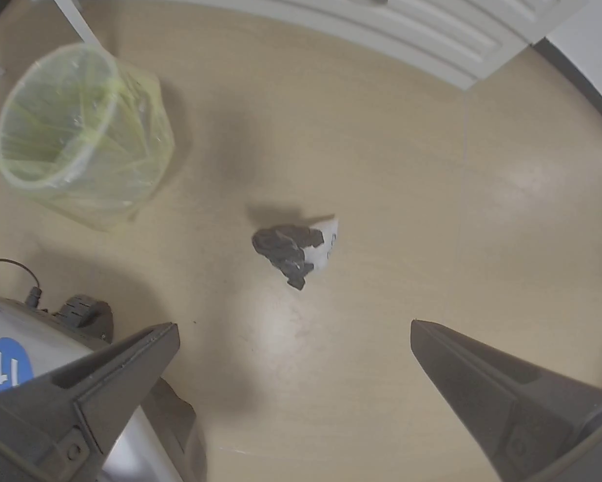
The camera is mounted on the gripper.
sensor-to-point 196,261 distance - 480 mm
point 426,171 distance to camera - 569 mm
depth reading for point 495,186 - 611 mm
